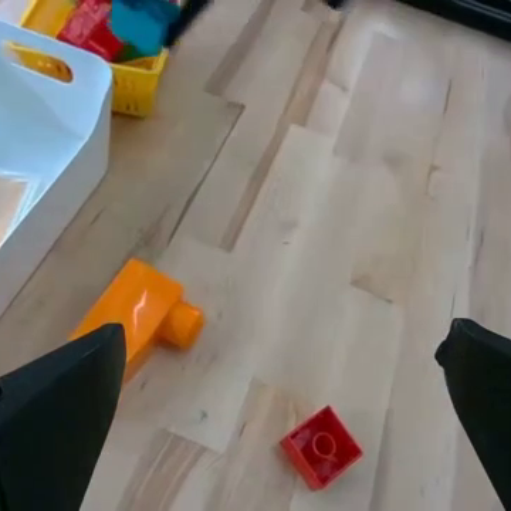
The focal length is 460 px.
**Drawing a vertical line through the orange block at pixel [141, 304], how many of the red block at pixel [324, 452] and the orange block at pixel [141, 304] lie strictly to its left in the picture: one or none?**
None.

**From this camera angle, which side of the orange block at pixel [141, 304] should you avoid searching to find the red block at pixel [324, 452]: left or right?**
Left.

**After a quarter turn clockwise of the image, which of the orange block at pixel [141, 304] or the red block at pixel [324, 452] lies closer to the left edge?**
The red block.

